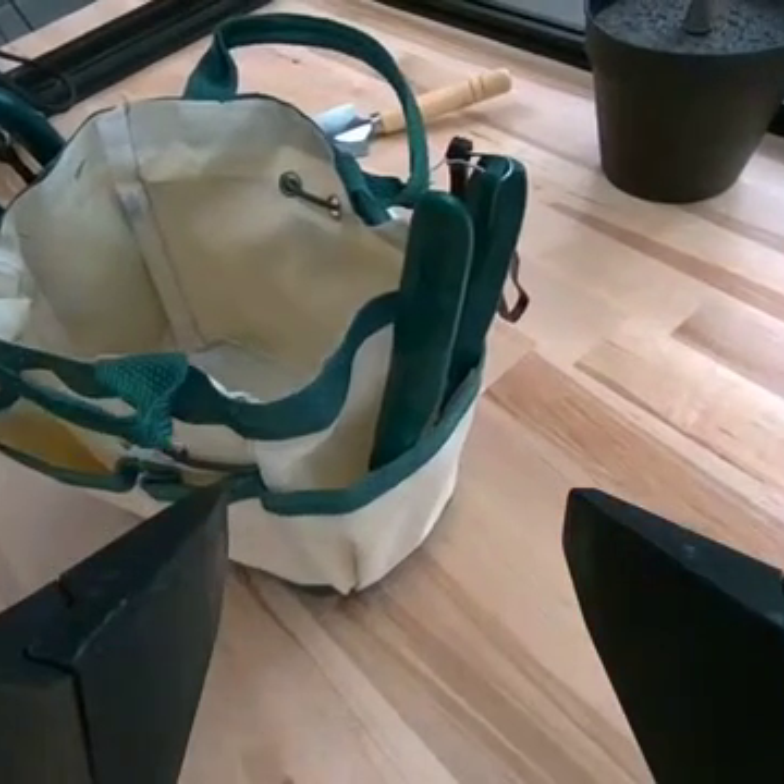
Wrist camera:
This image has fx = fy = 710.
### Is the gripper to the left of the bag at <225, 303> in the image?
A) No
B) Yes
A

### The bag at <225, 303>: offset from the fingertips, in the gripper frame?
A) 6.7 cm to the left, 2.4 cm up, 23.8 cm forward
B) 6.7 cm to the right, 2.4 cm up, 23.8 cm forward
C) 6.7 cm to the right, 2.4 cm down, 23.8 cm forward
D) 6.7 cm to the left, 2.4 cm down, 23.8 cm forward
D

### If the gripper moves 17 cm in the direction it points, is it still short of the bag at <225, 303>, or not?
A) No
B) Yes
B

